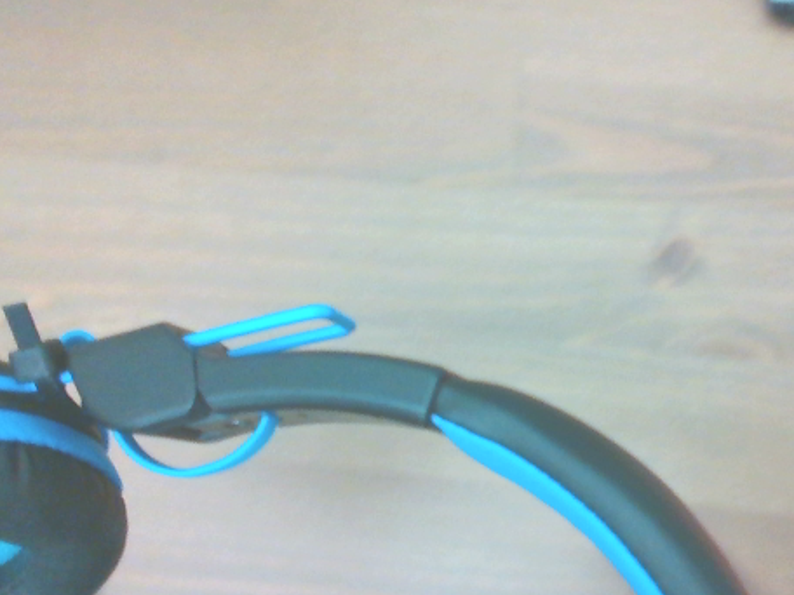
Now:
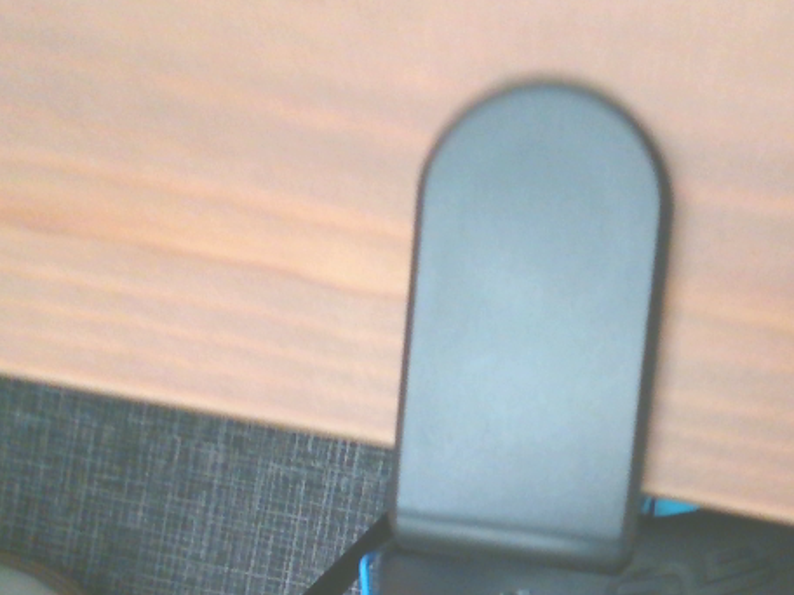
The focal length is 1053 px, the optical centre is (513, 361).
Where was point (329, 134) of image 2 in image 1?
out of view
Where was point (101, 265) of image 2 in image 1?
out of view
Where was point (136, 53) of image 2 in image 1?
out of view
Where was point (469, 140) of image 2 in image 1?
out of view
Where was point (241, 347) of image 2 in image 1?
out of view
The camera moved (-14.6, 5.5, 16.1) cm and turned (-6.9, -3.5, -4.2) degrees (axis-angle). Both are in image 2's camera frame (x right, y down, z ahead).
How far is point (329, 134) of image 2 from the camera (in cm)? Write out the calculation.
Match in image 1: out of view, so can't triangulate
Estimated depth: about 17.1 cm
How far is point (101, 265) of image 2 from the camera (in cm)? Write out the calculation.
Match in image 1: out of view, so can't triangulate
Estimated depth: about 17.8 cm
